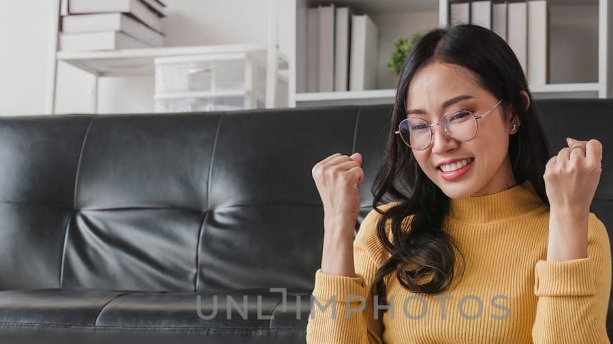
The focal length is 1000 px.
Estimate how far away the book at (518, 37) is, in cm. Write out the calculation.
Opposite edges: (523, 2), (523, 69)
True span ~ 18.7 cm
Span in pixels = 69 - 2 = 67 px
Depth = focal length * true span / span in pixels = 1000 * 18.7 / 67 = 279.1 cm
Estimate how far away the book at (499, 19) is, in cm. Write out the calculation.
Opposite edges: (505, 2), (505, 40)
True span ~ 10.5 cm
Span in pixels = 40 - 2 = 38 px
Depth = focal length * true span / span in pixels = 1000 * 10.5 / 38 = 276.3 cm
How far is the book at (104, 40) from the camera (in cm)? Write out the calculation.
Opposite edges: (59, 49), (148, 45)
True span ~ 26.5 cm
Span in pixels = sqrt((148 - 59)**2 + (49 - 45)**2) = 89 px
Depth = focal length * true span / span in pixels = 1000 * 26.5 / 89 = 297.8 cm
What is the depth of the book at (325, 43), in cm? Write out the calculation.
Opposite edges: (326, 6), (326, 92)
True span ~ 25.1 cm
Span in pixels = 92 - 6 = 86 px
Depth = focal length * true span / span in pixels = 1000 * 25.1 / 86 = 291.9 cm
